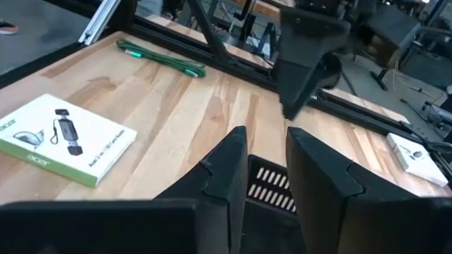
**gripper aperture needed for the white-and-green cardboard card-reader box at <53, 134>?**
That'd be about 11.7 centimetres.

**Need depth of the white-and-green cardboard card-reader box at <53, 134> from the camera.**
Depth: 29.1 centimetres.

